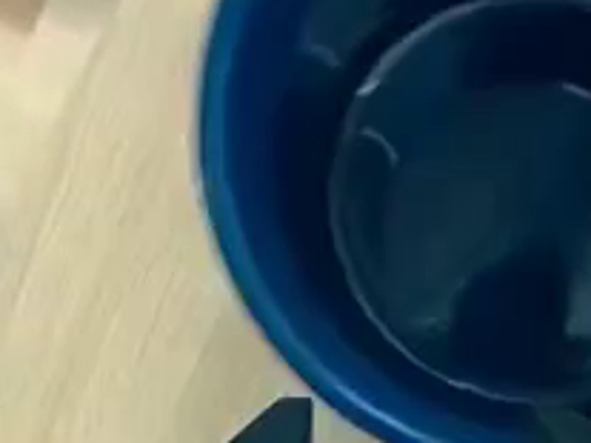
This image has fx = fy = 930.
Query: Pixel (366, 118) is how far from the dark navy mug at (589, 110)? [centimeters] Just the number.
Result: 4.7
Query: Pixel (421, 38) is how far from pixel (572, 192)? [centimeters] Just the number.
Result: 4.6
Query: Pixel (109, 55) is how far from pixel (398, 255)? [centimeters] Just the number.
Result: 9.3
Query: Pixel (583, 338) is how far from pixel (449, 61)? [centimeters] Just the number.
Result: 6.4
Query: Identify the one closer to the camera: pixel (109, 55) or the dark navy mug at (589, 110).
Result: dark navy mug at (589, 110)
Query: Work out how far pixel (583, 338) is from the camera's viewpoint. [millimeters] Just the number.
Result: 189
